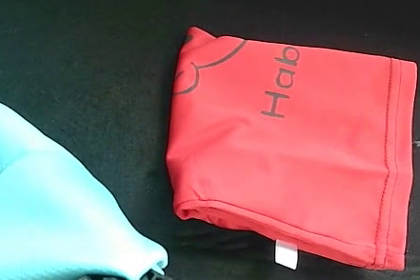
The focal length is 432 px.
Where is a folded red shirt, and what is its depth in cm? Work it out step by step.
Pixel: (293, 150)
Edges: (169, 131), (413, 168)
Size in the image = sqrt((413 - 169)^2 + (168 - 131)^2) = 247 px
Real size: about 15.5 cm
Distance from the camera = focal length * real size / size in the image = 432 * 15.5 / 247 = 27.1 cm
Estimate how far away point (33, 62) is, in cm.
27.7
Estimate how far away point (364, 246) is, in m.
0.258
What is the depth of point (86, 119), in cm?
27.4
